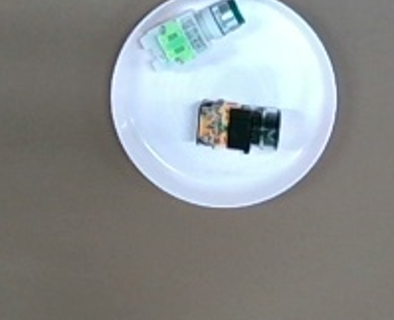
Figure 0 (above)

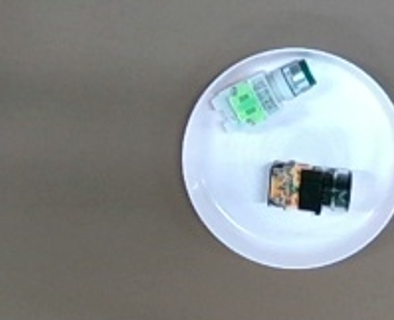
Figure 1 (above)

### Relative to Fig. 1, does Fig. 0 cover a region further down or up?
down

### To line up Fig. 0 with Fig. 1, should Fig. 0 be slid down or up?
down

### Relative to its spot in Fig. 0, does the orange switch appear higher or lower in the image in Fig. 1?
lower

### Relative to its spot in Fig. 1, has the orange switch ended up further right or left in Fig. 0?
left

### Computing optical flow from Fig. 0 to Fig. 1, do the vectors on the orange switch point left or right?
right

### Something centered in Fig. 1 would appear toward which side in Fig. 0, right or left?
left

